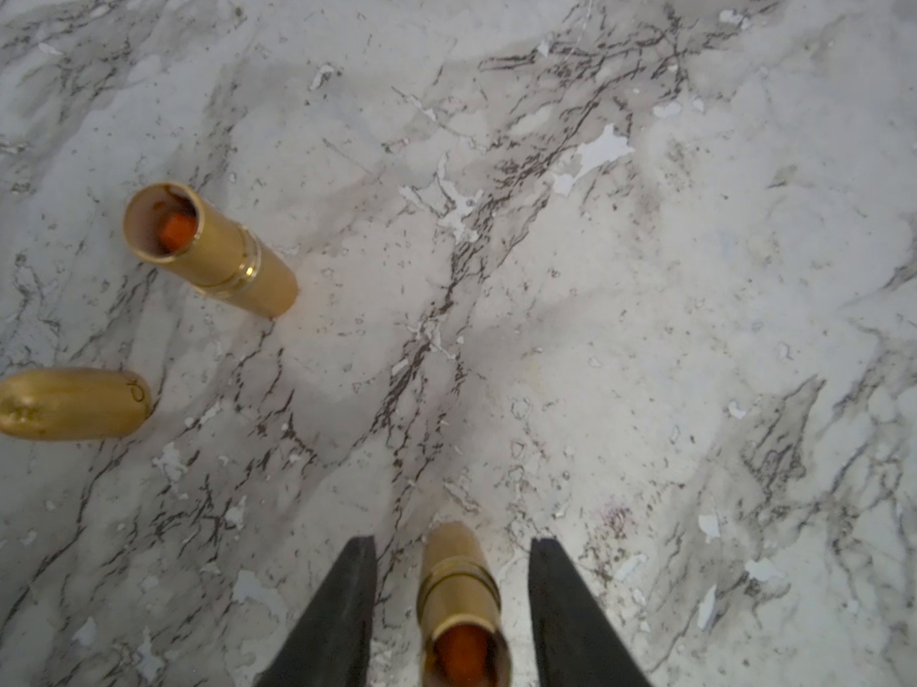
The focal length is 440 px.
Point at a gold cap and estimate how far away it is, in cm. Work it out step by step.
Location: (69, 403)
Endpoints: (68, 368), (68, 440)
Size in the image = 440 - 368 = 72 px
Physical size ≈ 1.8 cm
Depth = focal length × physical size / size in the image = 440 × 1.8 / 72 = 11.0 cm
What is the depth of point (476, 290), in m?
0.146
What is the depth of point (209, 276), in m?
0.101
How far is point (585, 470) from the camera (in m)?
0.138
